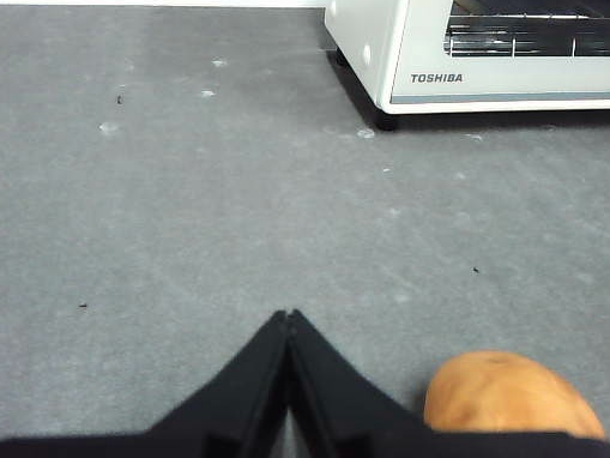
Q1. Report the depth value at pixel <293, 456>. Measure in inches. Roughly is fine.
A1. 9 in

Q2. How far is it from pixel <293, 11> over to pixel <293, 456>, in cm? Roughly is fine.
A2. 61 cm

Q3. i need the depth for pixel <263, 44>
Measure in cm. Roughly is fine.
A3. 60 cm

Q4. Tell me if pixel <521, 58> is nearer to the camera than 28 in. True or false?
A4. True

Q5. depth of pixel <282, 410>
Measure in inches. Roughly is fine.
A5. 4 in

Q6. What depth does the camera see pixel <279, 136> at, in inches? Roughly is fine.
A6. 17 in

